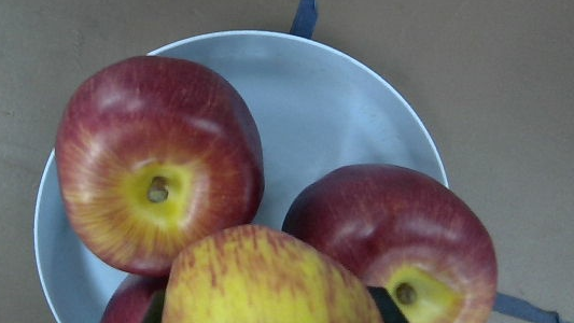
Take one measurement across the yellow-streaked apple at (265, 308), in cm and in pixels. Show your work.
Actual size: about 5.1 cm
Edges: (164, 308), (377, 308)
Size in the image = 377 - 164 = 213 px
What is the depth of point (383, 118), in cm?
21.5
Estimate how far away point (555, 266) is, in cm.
24.3
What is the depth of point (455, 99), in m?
0.227
